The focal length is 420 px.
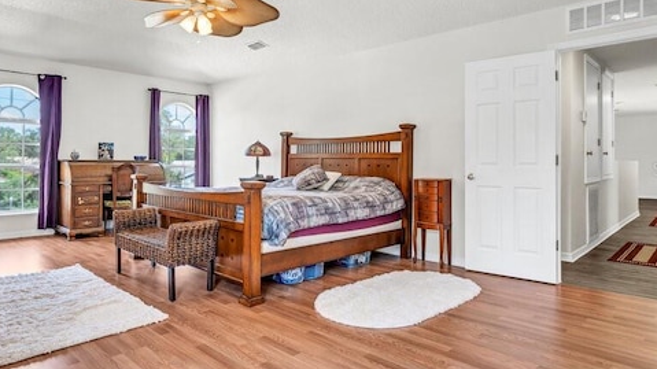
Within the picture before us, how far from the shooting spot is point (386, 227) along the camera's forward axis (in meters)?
4.83

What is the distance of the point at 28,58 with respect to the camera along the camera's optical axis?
5752mm

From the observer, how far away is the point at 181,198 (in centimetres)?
417

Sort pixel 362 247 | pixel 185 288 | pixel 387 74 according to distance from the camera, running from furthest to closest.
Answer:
pixel 387 74
pixel 362 247
pixel 185 288

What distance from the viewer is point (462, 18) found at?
4.47 meters

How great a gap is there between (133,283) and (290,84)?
3846 millimetres

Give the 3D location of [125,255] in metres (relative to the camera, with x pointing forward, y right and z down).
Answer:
(4.94, -2.44, 0.85)

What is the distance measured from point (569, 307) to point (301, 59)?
4.44 m

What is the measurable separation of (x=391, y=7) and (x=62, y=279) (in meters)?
4.10

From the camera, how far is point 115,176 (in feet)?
20.1

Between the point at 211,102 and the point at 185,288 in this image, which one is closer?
the point at 185,288

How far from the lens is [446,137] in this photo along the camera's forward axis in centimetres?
488

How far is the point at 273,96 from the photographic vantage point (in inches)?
266

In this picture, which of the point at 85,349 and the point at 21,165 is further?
the point at 21,165

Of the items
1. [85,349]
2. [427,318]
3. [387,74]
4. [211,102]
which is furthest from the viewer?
[211,102]

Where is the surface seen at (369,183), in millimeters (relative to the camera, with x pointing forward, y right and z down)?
(5034, 468, -22)

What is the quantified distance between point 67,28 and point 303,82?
10.3 feet

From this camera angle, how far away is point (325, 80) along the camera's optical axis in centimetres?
603

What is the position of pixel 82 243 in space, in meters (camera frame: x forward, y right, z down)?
(5.54, -3.33, 0.80)

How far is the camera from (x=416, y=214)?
492 centimetres

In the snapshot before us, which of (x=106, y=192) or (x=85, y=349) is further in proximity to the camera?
(x=106, y=192)

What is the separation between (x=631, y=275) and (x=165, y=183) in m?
6.11

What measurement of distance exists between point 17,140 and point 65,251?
7.25ft
